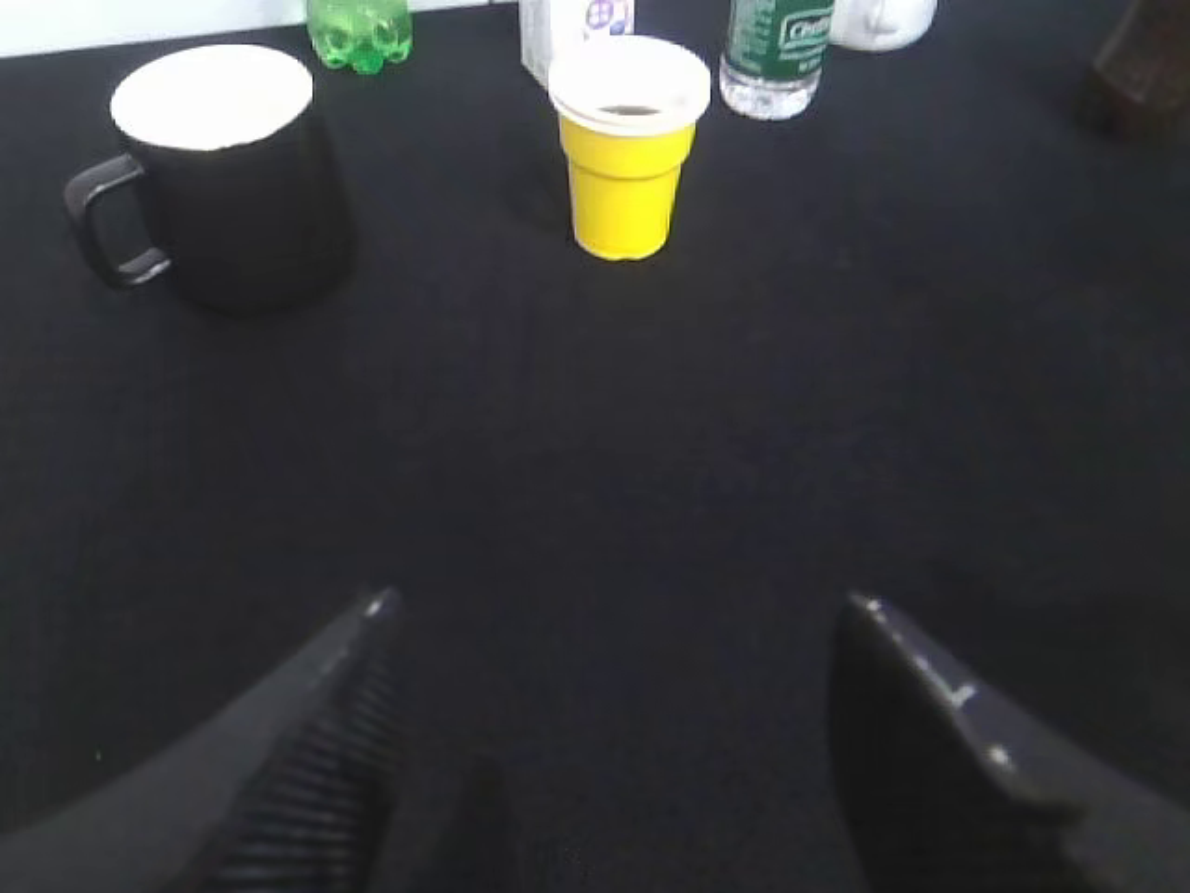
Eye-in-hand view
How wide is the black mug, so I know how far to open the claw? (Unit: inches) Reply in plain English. Roughly 4.1 inches.
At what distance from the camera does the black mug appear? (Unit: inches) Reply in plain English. It's about 14.4 inches away.
